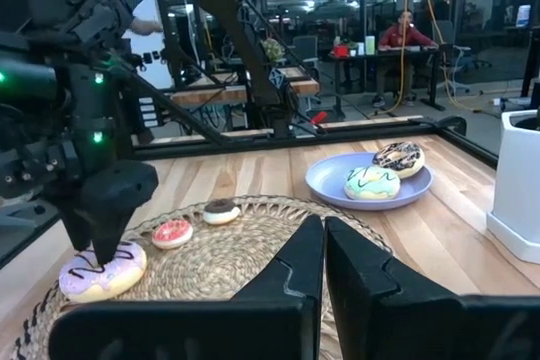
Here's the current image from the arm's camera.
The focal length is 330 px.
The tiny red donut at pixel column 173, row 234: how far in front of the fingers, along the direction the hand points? 257 mm
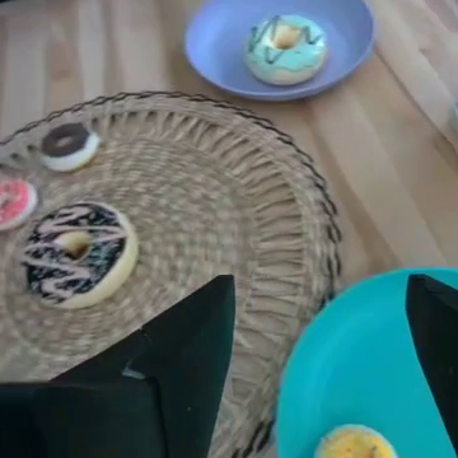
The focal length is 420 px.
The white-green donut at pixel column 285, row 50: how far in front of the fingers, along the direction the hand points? 336 mm
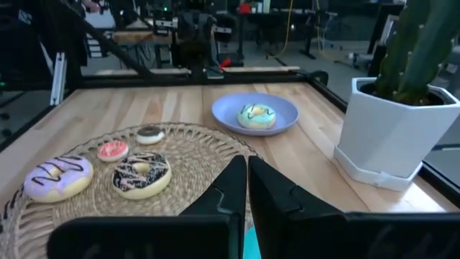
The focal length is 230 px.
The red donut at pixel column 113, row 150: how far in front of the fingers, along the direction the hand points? 261 mm
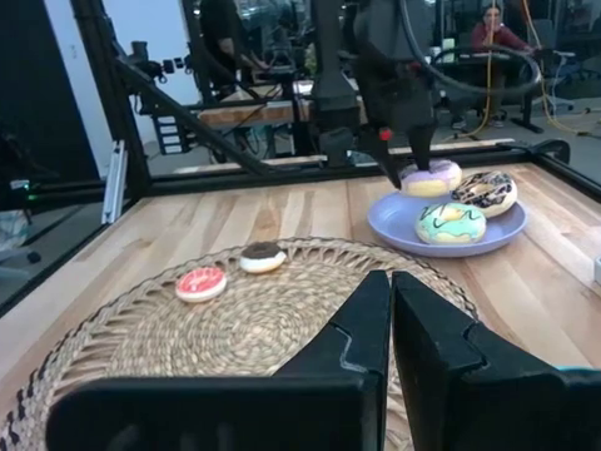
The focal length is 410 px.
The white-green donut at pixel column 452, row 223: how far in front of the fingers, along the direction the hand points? 344 mm
